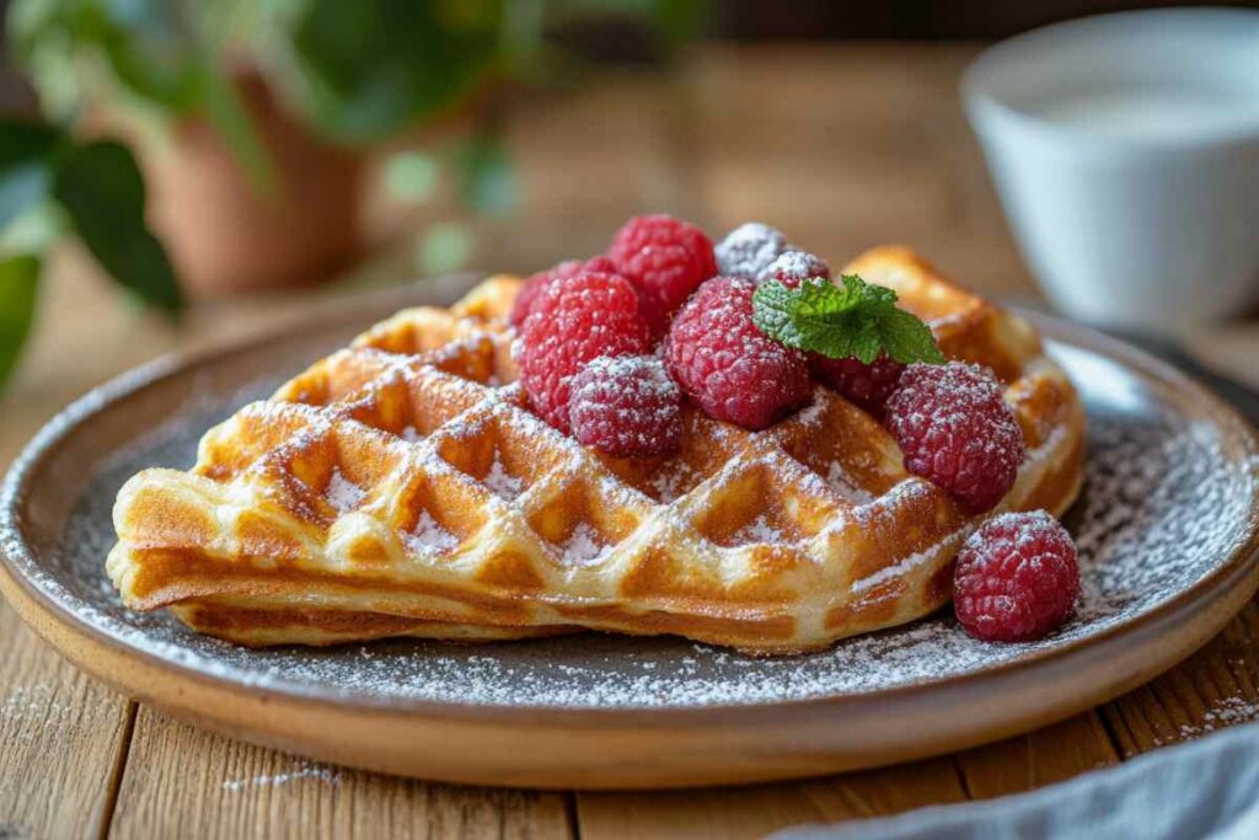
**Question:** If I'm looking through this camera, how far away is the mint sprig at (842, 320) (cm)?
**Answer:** 43.5 centimeters.

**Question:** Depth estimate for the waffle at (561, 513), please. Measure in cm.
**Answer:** 43.7 centimeters.

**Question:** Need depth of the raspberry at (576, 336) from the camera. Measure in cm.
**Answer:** 44.1 centimeters.

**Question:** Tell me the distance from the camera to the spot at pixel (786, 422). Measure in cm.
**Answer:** 44.7 centimeters.

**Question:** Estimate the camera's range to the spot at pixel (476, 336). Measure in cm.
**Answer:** 48.0 centimeters.

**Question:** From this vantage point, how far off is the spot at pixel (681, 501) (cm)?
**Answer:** 43.6 centimeters.

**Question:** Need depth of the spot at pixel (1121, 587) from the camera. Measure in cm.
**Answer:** 44.3 centimeters.

